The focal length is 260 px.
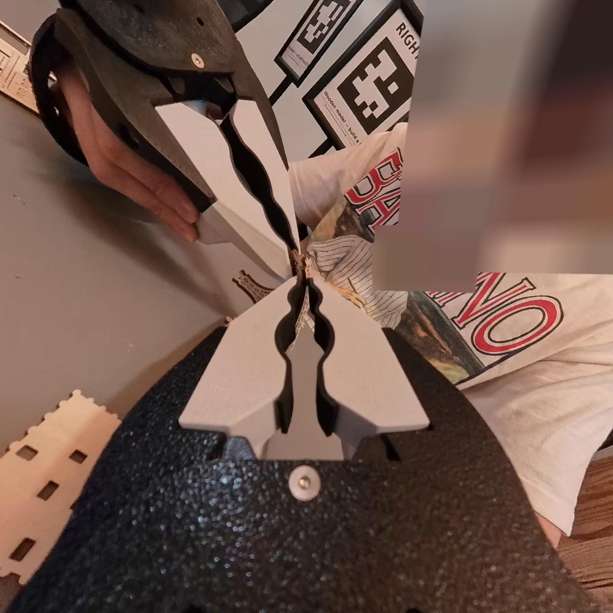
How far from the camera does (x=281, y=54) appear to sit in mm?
889

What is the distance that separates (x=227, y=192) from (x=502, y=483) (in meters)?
0.14

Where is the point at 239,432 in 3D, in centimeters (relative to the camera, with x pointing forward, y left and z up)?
(6.4, 1.7, -3.1)

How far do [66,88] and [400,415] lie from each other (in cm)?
19.6

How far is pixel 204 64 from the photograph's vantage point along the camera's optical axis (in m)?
0.12

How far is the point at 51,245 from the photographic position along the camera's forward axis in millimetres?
128

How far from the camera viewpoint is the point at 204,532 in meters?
0.04

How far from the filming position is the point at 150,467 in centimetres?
5.6

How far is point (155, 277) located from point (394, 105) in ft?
2.48

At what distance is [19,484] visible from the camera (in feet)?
0.26

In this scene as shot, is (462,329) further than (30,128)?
Yes

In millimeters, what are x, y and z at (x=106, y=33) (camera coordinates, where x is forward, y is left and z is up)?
(91, 71, 97)

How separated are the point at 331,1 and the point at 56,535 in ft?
3.98

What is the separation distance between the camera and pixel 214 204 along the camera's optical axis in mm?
119

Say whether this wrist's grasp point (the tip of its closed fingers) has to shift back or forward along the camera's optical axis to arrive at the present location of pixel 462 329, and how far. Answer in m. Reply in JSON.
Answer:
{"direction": "forward", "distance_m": 0.170}

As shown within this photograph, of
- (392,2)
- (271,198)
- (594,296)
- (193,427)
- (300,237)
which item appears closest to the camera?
(193,427)

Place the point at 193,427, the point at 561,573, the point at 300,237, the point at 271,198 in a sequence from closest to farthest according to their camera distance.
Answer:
the point at 561,573, the point at 193,427, the point at 271,198, the point at 300,237

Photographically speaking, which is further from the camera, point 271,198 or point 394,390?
point 271,198

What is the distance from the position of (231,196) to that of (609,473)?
0.95 metres

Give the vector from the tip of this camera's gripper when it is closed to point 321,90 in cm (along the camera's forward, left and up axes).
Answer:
(53.9, -4.1, 56.5)

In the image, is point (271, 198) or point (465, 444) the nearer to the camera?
point (465, 444)

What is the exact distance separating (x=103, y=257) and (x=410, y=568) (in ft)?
0.60

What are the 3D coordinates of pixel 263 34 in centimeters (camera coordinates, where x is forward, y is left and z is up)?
(91.1, 15.3, 96.2)

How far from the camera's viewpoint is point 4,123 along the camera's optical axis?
14.4 cm

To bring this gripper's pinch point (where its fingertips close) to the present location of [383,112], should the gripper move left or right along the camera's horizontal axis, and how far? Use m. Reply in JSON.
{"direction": "right", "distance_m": 0.198}

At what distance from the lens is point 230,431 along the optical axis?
63mm

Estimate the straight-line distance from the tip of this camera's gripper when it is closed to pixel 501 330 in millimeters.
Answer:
283
